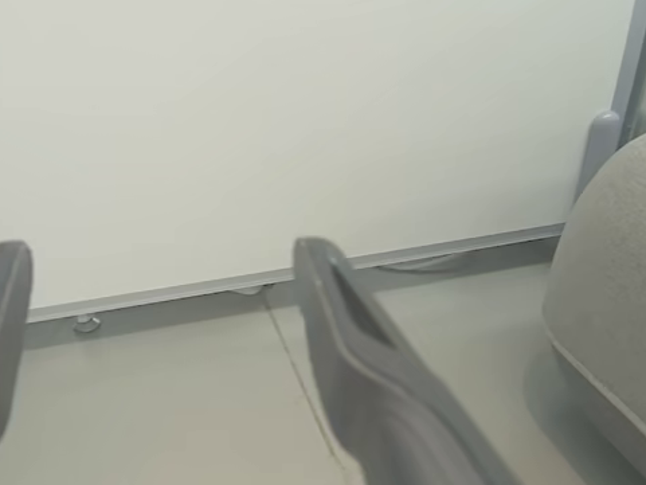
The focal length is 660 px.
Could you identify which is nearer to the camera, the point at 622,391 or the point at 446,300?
the point at 622,391

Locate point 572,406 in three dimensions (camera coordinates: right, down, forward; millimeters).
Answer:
(252, 168, 773)

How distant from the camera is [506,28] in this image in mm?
780

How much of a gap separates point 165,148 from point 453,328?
417 millimetres

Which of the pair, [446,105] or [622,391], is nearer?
[622,391]

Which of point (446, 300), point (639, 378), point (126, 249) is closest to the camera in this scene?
point (639, 378)

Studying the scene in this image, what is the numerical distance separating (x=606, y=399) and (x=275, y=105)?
41.1 centimetres

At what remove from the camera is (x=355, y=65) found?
0.731 m

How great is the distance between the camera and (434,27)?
2.438 feet

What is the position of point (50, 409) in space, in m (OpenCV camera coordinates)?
(-0.300, 0.189, 0.709)

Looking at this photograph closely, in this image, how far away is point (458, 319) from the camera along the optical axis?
0.884 m

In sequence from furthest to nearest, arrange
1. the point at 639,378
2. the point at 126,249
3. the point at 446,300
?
the point at 446,300 → the point at 126,249 → the point at 639,378

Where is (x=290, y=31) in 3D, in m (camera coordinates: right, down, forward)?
(-0.032, -0.219, 0.680)

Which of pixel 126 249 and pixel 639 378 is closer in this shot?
pixel 639 378

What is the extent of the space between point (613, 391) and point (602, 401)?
0.026m

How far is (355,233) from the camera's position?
2.822ft

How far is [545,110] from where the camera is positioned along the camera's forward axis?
2.847 feet

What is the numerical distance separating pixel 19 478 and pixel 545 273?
27.87 inches

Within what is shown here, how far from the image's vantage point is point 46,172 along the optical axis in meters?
0.657

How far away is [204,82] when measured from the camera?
2.207ft

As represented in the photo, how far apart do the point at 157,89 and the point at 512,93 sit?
42.7 centimetres

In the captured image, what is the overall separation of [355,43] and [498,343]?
0.391m

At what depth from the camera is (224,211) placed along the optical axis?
0.771m
